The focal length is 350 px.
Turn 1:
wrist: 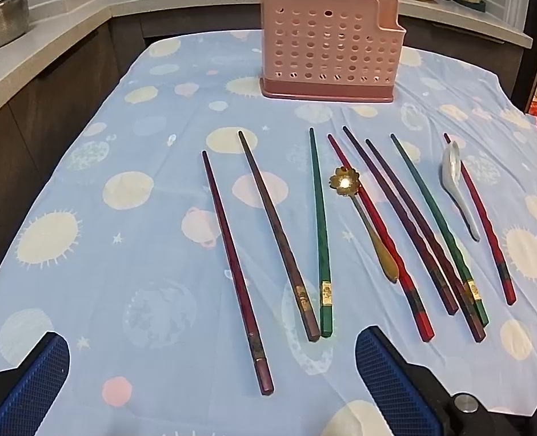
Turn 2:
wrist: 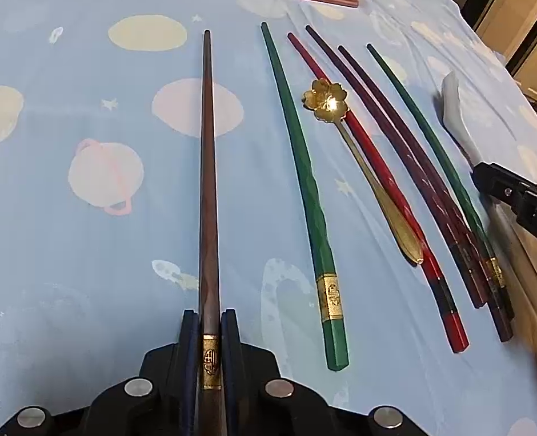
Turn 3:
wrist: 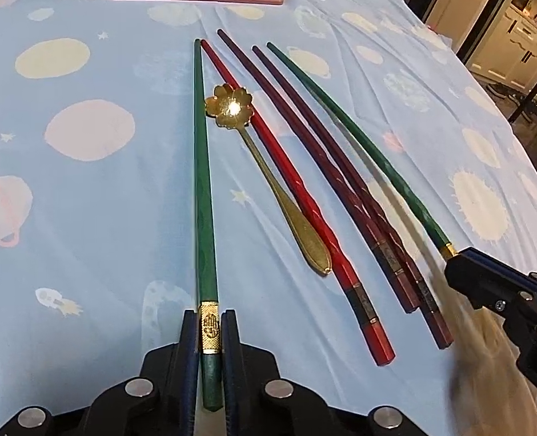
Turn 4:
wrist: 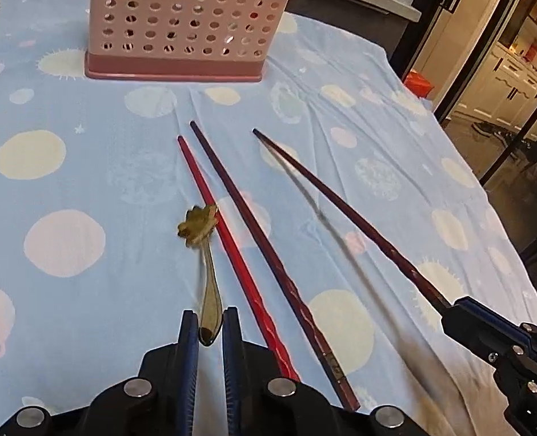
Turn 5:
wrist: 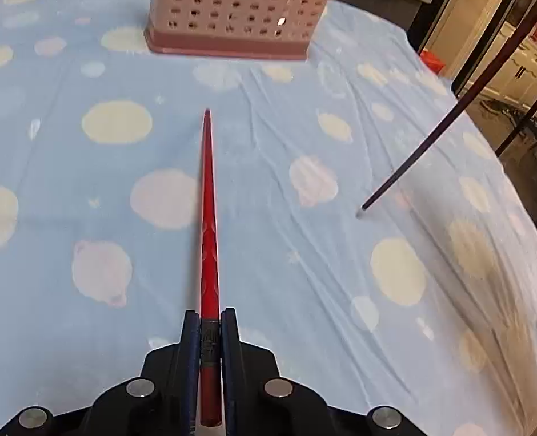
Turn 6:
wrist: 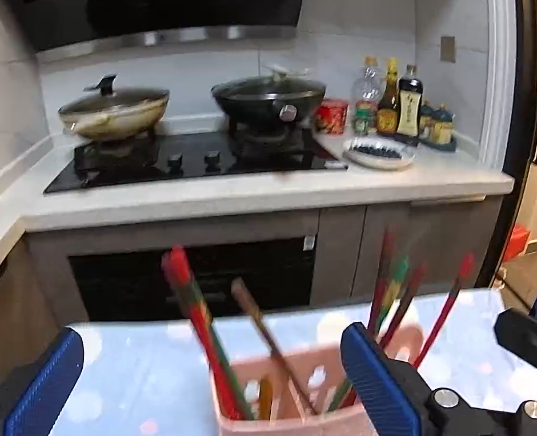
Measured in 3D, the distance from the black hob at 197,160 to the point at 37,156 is 23 inches.
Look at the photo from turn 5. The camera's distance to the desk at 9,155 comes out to 8 inches.
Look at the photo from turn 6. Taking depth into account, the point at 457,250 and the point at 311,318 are 28 inches apart.
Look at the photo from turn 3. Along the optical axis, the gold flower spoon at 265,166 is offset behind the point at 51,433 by 5 inches.
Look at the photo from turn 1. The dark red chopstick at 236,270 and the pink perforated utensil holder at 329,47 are 12 inches apart.
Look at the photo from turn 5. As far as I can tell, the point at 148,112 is 10 inches from the camera.
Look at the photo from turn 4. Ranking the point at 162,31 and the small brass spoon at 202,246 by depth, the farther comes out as the point at 162,31.
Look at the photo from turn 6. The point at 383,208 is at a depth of 32 inches.
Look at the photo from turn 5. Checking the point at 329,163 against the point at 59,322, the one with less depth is the point at 59,322.
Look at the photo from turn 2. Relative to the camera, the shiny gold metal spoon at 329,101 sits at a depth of 8 inches.
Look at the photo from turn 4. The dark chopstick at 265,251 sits 9 inches from the camera.
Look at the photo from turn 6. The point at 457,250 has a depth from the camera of 38 inches.
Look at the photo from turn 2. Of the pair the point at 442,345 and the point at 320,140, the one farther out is the point at 320,140.
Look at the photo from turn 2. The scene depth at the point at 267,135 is 7 inches.
